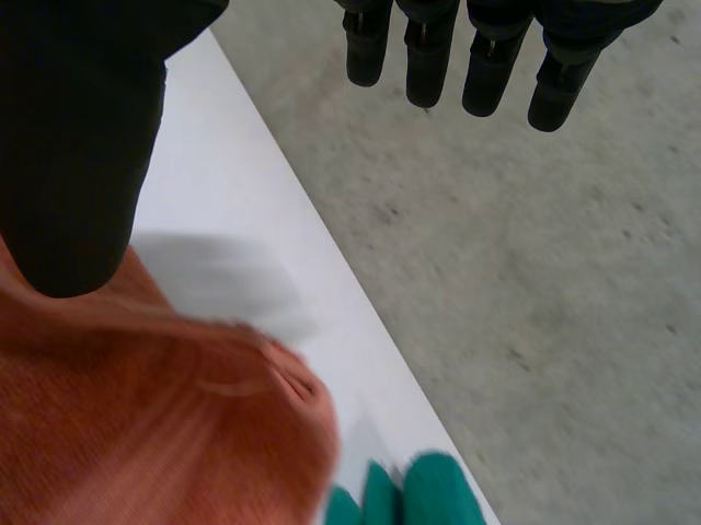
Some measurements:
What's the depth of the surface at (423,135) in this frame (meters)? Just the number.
0.484

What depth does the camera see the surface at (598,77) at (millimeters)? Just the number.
431

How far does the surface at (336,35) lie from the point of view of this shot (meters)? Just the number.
0.508

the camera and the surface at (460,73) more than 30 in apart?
no

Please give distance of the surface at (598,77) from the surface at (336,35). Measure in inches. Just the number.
11.4

